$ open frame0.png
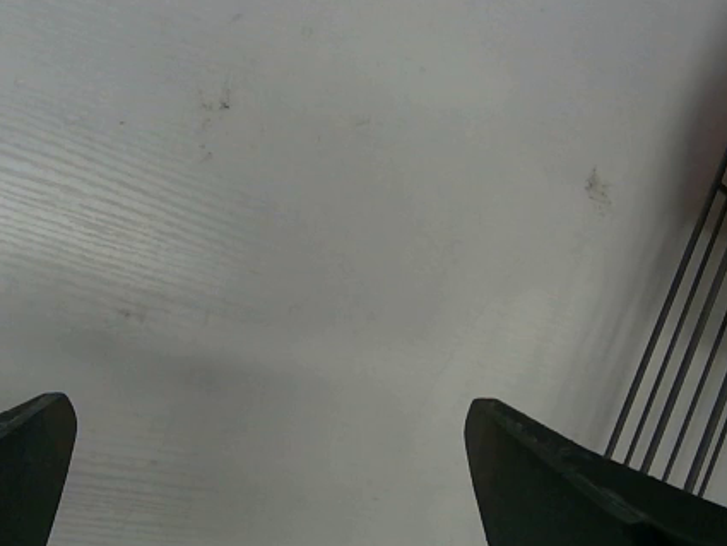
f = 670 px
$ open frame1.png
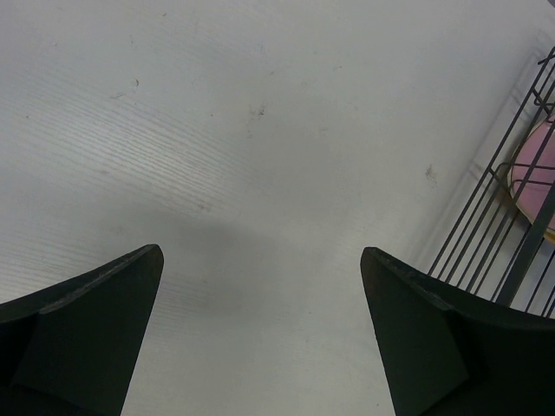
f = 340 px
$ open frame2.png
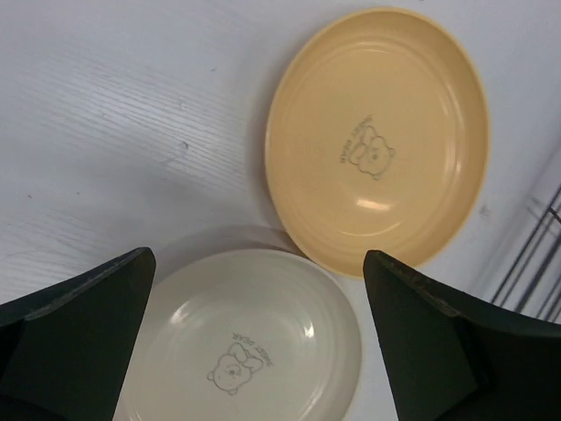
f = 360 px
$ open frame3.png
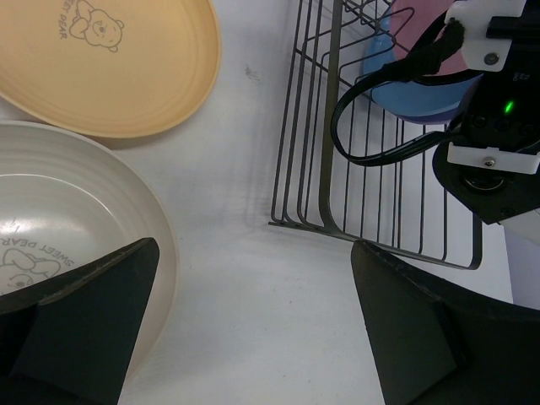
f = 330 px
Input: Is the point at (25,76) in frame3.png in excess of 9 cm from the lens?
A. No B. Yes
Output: B
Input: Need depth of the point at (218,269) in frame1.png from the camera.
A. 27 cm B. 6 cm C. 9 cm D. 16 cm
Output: A
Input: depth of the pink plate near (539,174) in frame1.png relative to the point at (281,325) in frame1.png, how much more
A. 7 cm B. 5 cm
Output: A
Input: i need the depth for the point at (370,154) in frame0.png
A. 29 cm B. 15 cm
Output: A
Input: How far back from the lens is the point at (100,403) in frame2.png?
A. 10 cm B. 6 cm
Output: A
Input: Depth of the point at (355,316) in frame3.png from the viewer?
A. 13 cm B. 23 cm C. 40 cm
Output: C
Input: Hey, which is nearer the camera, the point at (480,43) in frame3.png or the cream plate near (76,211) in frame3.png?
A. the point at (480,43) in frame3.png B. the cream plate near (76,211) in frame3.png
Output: A
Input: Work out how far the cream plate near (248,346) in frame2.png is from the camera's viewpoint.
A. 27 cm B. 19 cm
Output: A
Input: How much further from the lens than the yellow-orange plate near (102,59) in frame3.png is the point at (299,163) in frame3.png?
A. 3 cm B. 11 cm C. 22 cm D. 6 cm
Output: B
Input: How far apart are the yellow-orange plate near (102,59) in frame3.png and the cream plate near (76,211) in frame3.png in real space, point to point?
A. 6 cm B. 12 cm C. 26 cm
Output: B
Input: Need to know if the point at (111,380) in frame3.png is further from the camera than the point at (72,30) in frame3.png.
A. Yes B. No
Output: B
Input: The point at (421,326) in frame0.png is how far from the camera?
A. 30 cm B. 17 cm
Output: A
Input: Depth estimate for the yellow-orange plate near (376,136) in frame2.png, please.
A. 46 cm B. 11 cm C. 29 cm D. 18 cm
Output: C
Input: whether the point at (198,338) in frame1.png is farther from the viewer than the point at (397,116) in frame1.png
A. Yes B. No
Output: B
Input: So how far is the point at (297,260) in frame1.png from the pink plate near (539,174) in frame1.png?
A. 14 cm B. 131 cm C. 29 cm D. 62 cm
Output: C
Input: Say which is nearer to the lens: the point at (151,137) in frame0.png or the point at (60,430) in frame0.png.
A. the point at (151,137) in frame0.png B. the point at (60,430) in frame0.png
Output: B
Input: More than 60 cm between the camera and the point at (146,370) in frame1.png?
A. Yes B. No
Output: B
